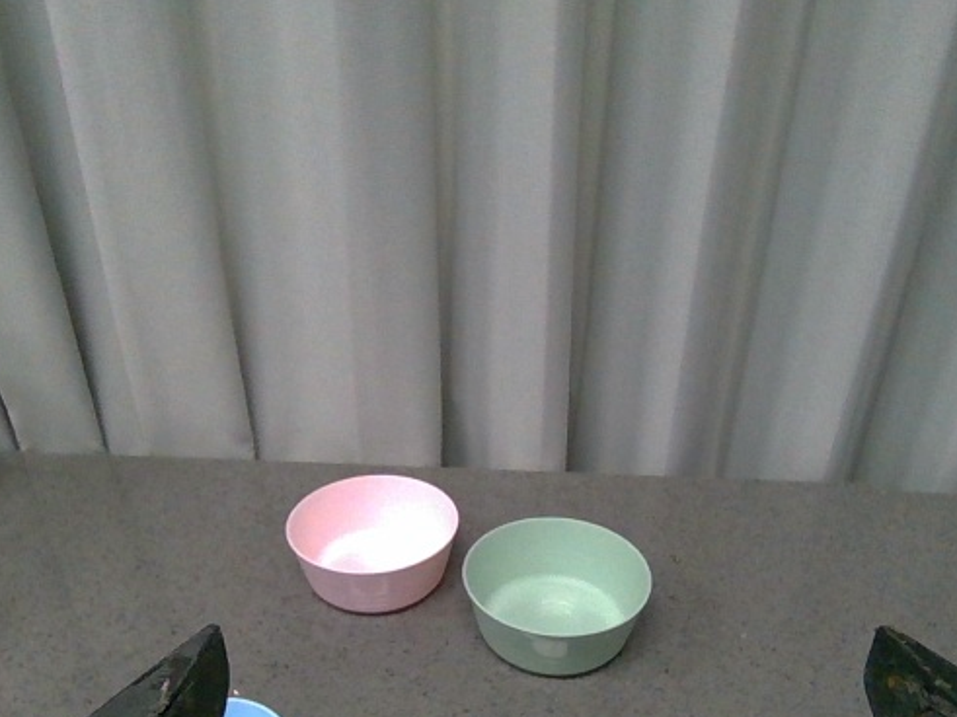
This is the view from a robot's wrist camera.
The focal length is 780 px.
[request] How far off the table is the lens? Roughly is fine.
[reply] It's 348 mm up.
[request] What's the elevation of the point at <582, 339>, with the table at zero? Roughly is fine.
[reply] Its height is 112 mm.
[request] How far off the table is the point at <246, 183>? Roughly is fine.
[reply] Its height is 243 mm.
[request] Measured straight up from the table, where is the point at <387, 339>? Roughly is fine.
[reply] It's 124 mm up.
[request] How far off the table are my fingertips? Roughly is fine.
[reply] I'd estimate 278 mm.
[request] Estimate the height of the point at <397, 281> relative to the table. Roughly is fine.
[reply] It's 172 mm up.
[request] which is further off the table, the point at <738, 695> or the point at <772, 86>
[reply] The point at <772, 86> is higher.
